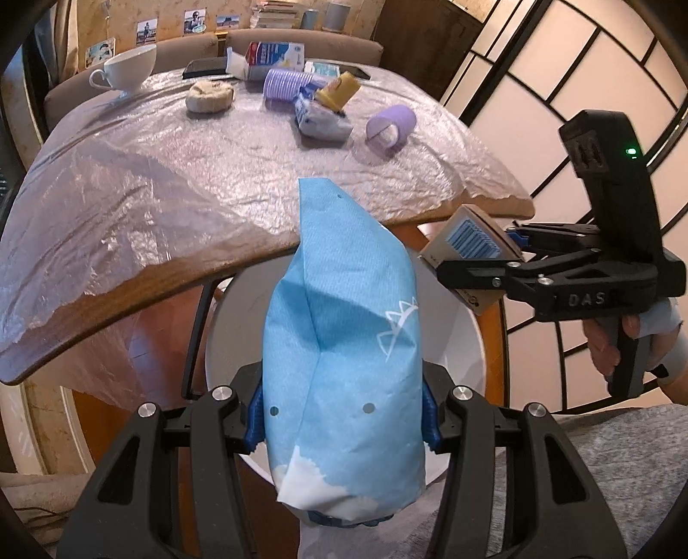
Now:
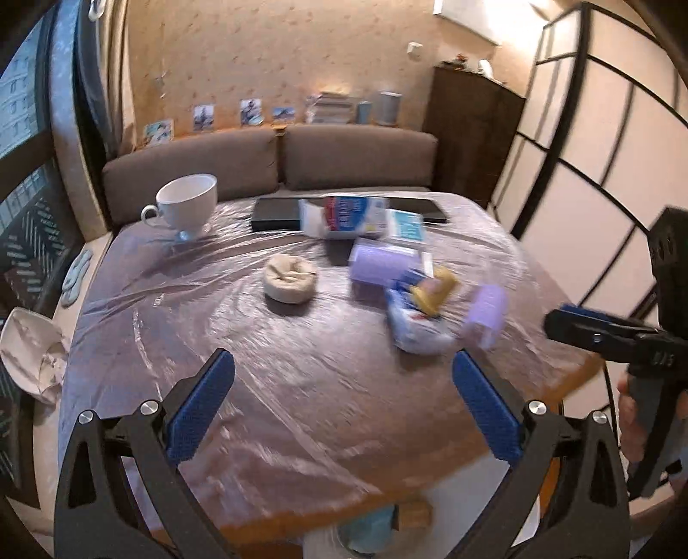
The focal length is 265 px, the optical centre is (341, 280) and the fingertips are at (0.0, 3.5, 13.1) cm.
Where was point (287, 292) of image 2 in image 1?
[205, 100]
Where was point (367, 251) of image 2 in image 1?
[278, 72]
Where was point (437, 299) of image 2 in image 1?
[337, 94]
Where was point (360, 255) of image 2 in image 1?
[271, 75]
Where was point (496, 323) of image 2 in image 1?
[402, 125]
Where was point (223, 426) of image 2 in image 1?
[128, 195]
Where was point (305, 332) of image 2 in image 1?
[218, 127]
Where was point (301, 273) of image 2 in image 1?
[219, 88]
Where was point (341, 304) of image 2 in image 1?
[254, 112]
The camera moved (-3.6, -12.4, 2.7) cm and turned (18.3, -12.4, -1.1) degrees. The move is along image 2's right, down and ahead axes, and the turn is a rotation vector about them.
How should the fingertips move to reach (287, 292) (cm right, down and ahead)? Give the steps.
Same point in image 1: (205, 100)
Lens distortion: too large to triangulate
Depth ≈ 24.7 cm
Right of the camera = (x − centre x) × depth ÷ focal length = (287 − 341) × 24.7 ÷ 265 = -5.0 cm
Down from the camera = (y − centre y) × depth ÷ focal length = (292 − 280) × 24.7 ÷ 265 = 1.1 cm
From the fingertips = (right, down, depth) − fingertips = (-5.0, 1.1, 24.7) − (0.0, 3.5, 13.1) = (-5.0, -2.4, 11.6) cm
Between the fingers? no
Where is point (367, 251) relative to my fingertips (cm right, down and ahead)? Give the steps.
Same point in image 1: (278, 72)
Lens distortion: too large to triangulate
Depth ≈ 27.0 cm
Right of the camera = (x − centre x) × depth ÷ focal length = (367 − 341) × 27.0 ÷ 265 = 2.6 cm
Down from the camera = (y − centre y) × depth ÷ focal length = (251 − 280) × 27.0 ÷ 265 = -3.0 cm
From the fingertips = (right, down, depth) − fingertips = (2.6, -3.0, 27.0) − (0.0, 3.5, 13.1) = (2.6, -6.5, 13.9) cm
Between the fingers? no
